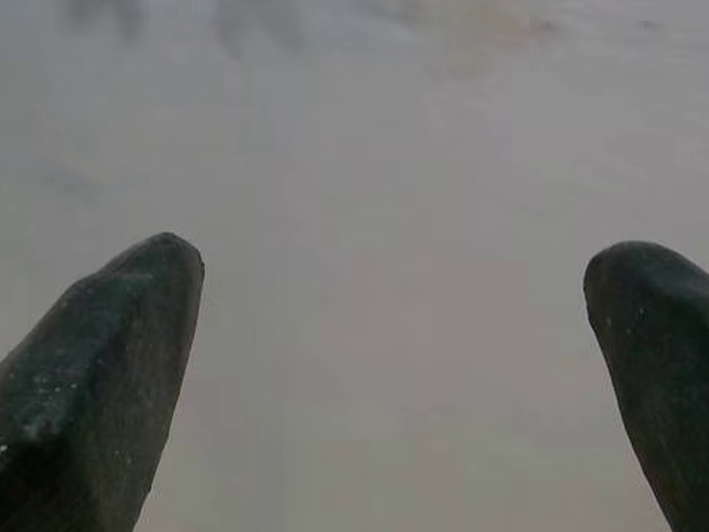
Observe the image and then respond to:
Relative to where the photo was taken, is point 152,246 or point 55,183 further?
point 55,183

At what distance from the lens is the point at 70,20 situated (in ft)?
1.161

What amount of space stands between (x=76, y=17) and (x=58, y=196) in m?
0.126

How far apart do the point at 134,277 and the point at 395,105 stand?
310 millimetres

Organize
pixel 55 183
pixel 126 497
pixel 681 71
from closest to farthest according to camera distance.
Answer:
1. pixel 126 497
2. pixel 681 71
3. pixel 55 183

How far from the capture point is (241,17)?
0.347 metres

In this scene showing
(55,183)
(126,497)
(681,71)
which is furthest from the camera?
(55,183)

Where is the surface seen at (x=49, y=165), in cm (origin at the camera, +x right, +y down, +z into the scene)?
(-20.9, -6.9, 40.3)

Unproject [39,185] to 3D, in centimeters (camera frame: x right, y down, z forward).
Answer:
(-22.0, -5.6, 41.1)

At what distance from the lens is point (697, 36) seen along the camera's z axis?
13.23 inches

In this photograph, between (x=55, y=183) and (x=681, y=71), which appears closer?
(x=681, y=71)

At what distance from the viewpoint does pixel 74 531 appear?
63 mm

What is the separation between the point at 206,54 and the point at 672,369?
1.116ft

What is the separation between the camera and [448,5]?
13.28 inches

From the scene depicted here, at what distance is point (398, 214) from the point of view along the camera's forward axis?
402 mm

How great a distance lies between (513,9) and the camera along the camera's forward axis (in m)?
0.336

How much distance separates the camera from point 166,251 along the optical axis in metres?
0.091

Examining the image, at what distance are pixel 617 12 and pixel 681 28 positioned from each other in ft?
0.122

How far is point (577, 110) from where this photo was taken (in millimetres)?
361

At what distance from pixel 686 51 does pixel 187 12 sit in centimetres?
29.0

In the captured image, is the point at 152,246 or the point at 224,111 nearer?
the point at 152,246

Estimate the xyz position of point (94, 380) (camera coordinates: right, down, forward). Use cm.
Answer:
(-2.7, 1.2, 6.3)

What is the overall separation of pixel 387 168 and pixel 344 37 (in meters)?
0.086
